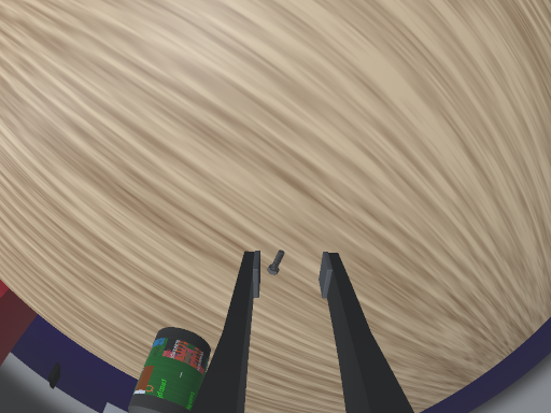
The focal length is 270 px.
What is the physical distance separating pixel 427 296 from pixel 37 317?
8.566ft

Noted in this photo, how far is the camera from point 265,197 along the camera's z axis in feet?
0.571

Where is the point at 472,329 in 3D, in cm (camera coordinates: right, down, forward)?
(25.0, 15.6, 24.5)

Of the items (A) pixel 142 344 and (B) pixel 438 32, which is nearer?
(B) pixel 438 32

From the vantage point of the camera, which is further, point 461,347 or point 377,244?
point 461,347

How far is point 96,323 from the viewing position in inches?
9.90

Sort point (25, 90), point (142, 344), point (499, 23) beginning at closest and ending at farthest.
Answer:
point (499, 23), point (25, 90), point (142, 344)

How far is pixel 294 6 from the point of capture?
0.122m

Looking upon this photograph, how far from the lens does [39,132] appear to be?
153mm

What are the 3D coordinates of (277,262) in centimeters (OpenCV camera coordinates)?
(0.1, 4.1, 19.0)

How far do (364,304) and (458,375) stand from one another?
313mm

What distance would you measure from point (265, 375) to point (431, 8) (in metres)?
0.384

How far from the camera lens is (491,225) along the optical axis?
0.180 m

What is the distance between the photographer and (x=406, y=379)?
0.950 ft

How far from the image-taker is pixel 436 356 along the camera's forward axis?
26.6cm

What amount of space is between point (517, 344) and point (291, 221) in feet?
1.596

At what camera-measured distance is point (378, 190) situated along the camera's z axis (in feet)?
0.557
